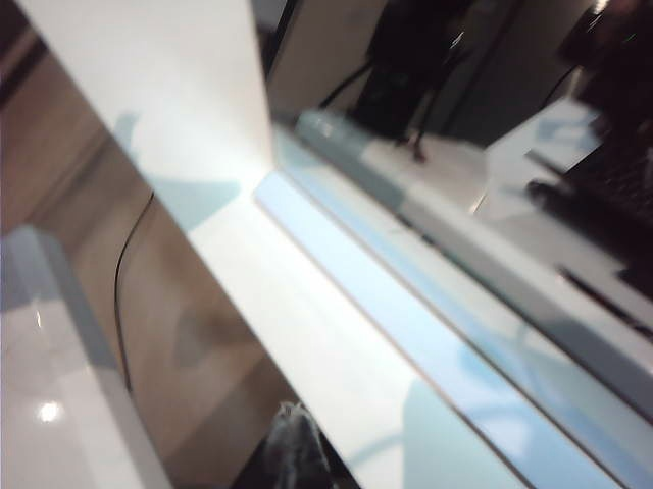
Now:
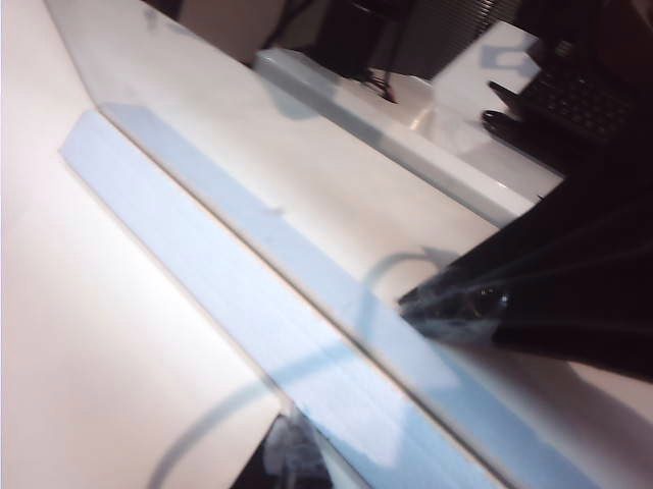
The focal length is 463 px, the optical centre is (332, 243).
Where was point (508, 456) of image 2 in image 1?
out of view
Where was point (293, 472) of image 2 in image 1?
on the gripper
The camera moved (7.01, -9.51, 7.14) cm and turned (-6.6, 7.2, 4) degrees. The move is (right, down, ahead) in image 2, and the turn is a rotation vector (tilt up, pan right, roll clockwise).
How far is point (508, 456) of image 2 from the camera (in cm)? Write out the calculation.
In image 1: out of view, so can't triangulate
Depth ≈ 8.8 cm
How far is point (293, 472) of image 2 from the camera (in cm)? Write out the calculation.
In image 1: it moves with the camera, so can't triangulate
Depth ≈ 8.0 cm
